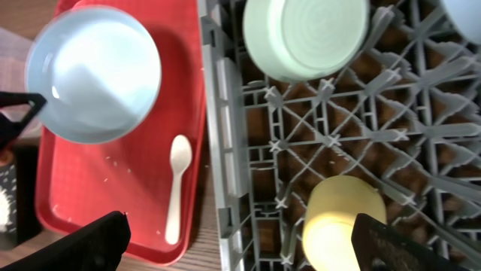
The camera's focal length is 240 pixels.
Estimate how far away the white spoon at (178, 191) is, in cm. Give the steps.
Physical span ≈ 15.5 cm
Edge pixels: (175, 243), (182, 135)
Span in pixels = √((182 - 175)² + (243 - 135)²) = 108 px
Depth = focal length × physical span / span in pixels = 240 × 15.5 / 108 = 34.4 cm
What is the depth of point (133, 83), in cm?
34.6
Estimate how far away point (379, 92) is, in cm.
26.4
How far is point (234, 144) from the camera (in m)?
0.27
